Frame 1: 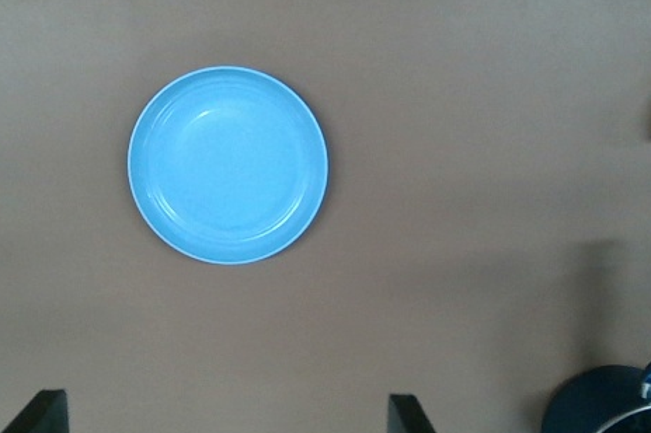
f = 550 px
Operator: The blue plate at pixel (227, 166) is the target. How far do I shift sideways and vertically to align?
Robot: left by 1.1 inches; up by 2.3 inches
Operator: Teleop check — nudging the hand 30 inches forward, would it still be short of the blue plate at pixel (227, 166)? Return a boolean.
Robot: false
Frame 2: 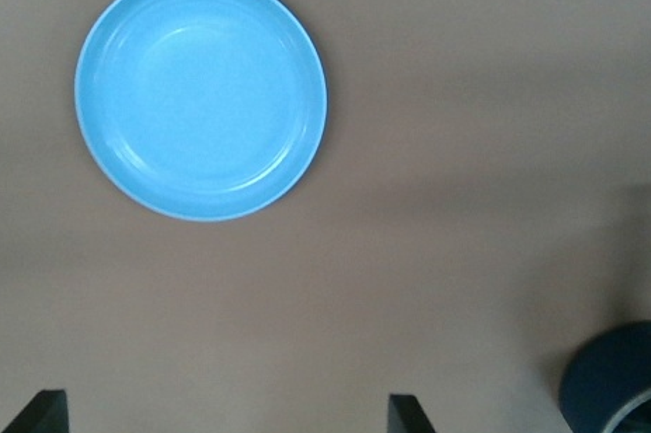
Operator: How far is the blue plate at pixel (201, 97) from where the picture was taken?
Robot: 17.6 inches
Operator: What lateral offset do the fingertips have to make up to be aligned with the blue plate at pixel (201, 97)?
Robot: left by 1.6 inches
